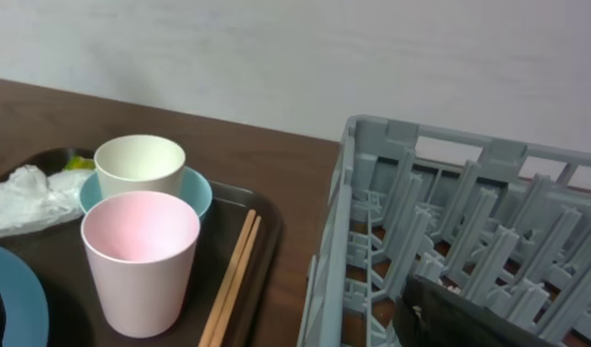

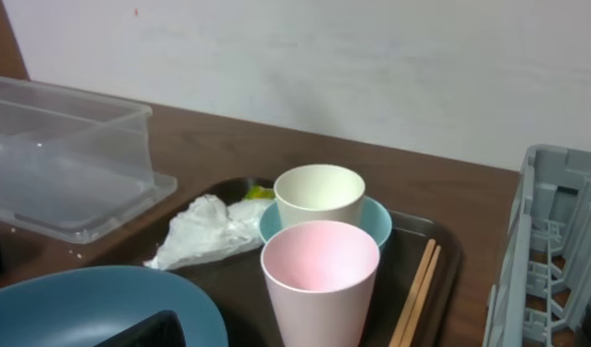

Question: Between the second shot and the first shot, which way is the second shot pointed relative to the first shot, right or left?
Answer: left

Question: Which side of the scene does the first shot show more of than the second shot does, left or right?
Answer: right

